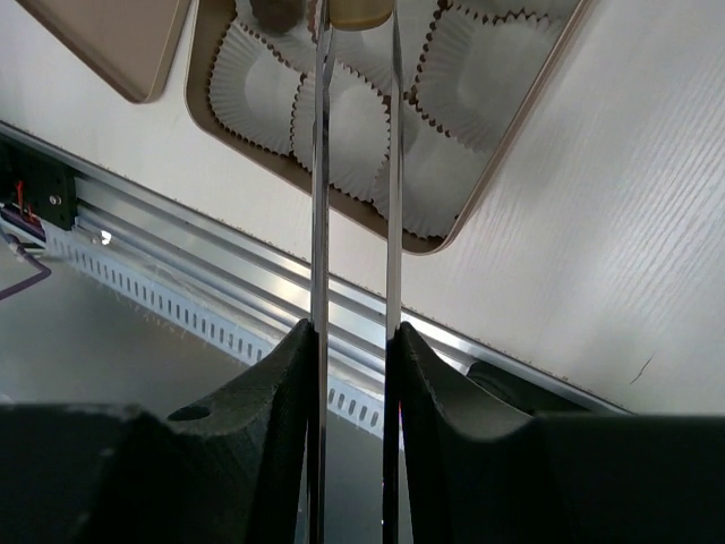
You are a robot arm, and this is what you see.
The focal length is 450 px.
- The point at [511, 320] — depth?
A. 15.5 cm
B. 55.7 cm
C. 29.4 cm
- C
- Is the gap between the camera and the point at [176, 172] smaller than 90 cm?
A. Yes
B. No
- A
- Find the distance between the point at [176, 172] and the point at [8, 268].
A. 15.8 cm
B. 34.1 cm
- B
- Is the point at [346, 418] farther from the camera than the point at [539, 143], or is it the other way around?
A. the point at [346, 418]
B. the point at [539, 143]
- A
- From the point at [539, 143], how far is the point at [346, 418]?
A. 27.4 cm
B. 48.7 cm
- A
